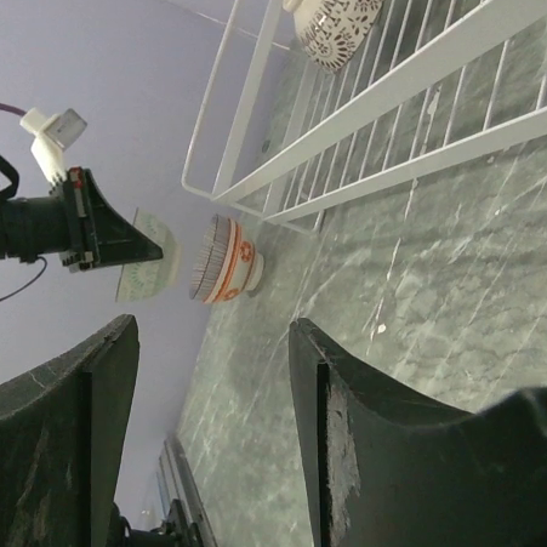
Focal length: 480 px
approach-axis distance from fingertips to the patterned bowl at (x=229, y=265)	27.5 cm
